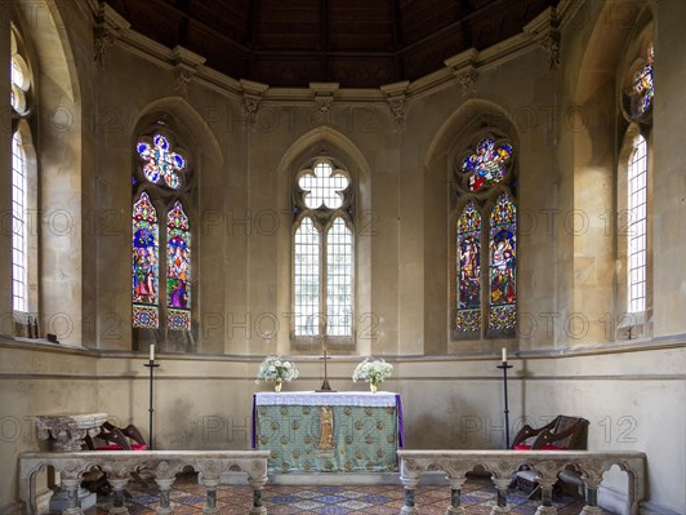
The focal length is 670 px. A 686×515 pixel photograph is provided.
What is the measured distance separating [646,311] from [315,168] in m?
6.88

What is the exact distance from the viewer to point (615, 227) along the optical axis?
9.54 metres

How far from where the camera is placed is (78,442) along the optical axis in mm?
7368

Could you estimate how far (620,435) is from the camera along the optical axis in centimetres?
792

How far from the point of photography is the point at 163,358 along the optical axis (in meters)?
10.8

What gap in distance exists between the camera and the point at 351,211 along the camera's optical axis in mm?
13116

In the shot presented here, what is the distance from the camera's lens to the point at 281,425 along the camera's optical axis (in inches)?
384

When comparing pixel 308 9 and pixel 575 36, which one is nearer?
pixel 575 36

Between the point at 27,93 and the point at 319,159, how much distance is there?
5727 millimetres

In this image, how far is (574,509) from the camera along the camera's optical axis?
8.08 m

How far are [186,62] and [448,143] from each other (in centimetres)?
498

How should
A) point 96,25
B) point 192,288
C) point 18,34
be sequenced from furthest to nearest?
point 192,288 > point 96,25 > point 18,34

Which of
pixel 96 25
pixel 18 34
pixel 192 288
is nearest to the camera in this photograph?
pixel 18 34

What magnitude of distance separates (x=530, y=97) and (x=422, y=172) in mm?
2434

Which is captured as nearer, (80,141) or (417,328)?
(80,141)

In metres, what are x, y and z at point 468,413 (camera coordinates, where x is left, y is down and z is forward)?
(-2.14, 2.65, 11.40)

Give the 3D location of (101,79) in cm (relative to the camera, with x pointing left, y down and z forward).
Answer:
(368, -271, 1009)

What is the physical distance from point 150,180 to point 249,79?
3.04 metres

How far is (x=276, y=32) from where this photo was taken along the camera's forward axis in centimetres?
1333

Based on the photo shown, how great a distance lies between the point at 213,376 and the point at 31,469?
4768 mm

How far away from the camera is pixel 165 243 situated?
11.6 metres

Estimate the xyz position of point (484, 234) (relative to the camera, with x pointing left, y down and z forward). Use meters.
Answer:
(-2.53, -0.42, 12.02)
